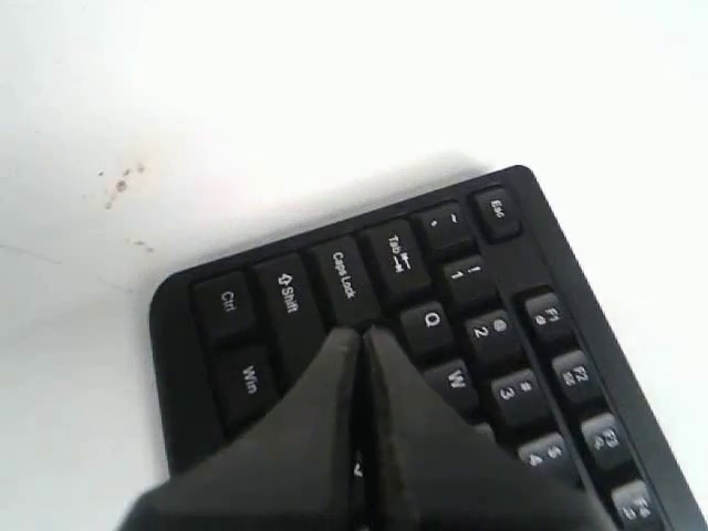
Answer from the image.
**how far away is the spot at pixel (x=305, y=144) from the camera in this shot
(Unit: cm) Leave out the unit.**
21.4

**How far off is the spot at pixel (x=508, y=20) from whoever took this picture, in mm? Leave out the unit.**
236

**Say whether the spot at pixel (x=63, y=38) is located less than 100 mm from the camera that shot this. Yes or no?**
No

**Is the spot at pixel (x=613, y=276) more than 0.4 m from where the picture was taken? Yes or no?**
No

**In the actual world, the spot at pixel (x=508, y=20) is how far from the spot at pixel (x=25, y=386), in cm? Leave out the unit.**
23.1

